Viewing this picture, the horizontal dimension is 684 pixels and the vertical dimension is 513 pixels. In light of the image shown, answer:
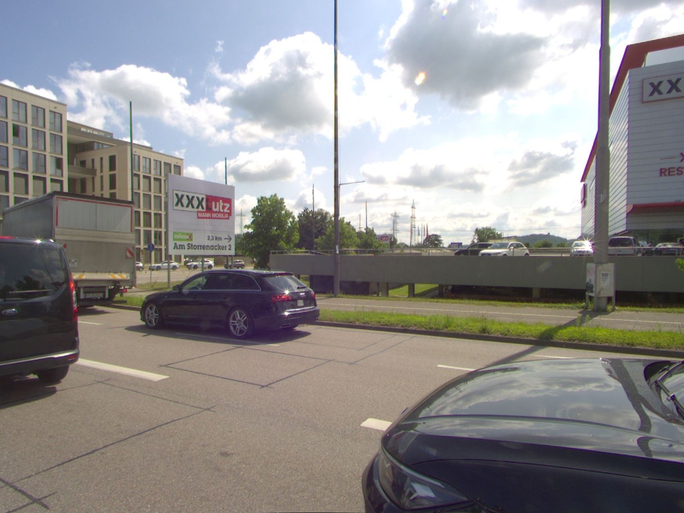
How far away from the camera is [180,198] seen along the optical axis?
22.6 metres

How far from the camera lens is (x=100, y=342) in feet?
26.8

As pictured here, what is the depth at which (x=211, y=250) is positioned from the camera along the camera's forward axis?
80.7 feet

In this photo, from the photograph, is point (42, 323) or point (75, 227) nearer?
point (42, 323)

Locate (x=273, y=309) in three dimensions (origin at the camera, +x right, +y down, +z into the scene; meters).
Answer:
(-1.41, 1.03, 8.42)

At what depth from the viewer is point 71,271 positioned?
516 cm

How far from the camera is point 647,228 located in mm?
60189

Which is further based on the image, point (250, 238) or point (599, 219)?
point (250, 238)

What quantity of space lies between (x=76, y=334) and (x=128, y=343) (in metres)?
3.43

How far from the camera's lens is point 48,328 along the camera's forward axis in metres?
4.65

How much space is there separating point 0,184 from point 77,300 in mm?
72402

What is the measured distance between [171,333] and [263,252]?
28.9 meters

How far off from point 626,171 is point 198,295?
68209mm

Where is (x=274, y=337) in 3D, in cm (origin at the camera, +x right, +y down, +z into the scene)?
(-147, 168, 893)

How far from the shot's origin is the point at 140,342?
813cm

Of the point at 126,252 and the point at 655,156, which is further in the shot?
the point at 655,156

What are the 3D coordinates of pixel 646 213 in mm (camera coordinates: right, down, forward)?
(41235, -5604, 60076)

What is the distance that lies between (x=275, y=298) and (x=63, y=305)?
13.5 feet

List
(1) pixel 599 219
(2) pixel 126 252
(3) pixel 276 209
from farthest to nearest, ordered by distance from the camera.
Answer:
(3) pixel 276 209 → (2) pixel 126 252 → (1) pixel 599 219

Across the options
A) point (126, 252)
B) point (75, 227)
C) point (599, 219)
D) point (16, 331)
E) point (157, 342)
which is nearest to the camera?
point (16, 331)

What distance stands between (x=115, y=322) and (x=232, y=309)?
15.1 ft

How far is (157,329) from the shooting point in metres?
9.98

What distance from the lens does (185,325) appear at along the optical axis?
9.60 m
